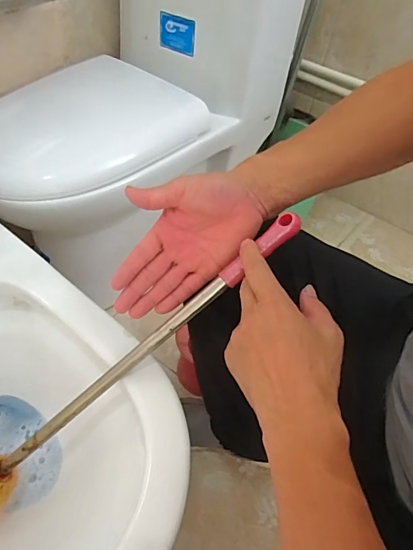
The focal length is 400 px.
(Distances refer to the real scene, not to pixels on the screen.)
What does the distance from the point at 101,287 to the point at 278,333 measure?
2.129 ft

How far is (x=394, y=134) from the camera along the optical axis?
0.390 m

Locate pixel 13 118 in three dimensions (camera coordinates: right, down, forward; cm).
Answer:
(-35.2, -28.2, 71.6)

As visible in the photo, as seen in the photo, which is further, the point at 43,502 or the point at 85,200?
the point at 85,200

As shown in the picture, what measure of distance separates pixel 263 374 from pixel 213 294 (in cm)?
10.8

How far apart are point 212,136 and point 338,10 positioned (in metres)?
0.567

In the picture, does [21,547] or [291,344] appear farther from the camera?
[21,547]

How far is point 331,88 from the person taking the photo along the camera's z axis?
3.726 feet

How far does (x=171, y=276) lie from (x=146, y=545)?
249 mm

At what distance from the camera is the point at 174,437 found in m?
0.406

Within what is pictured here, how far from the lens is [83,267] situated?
86.3 cm

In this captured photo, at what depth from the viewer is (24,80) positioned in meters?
0.824

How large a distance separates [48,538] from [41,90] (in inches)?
29.73

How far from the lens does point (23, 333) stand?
558 millimetres

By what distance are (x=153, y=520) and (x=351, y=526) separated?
0.193m

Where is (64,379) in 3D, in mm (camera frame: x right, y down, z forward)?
(-199, 146, 539)

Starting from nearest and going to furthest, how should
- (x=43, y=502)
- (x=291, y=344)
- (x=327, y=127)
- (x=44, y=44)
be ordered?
(x=291, y=344) → (x=327, y=127) → (x=43, y=502) → (x=44, y=44)

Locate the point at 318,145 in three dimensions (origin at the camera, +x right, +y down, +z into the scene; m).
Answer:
(0.108, -0.126, 0.400)

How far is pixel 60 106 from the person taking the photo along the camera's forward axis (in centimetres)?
75.9

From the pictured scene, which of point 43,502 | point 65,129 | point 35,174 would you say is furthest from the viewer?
point 65,129

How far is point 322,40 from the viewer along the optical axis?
110.5 centimetres

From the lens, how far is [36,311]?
0.561 m
